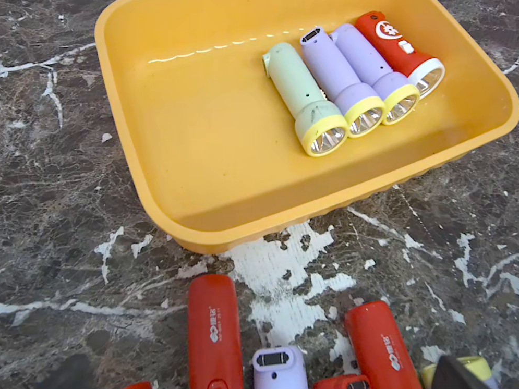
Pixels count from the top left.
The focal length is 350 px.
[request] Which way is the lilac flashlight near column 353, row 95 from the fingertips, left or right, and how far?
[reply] right 8.9 centimeters
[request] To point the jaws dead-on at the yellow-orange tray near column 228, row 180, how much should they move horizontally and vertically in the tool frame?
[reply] left 3.1 centimeters, down 6.6 centimeters
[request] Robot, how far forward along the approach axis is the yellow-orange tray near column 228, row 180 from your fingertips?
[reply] about 22.6 centimeters
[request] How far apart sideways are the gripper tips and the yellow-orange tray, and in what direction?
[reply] left 3.1 centimeters
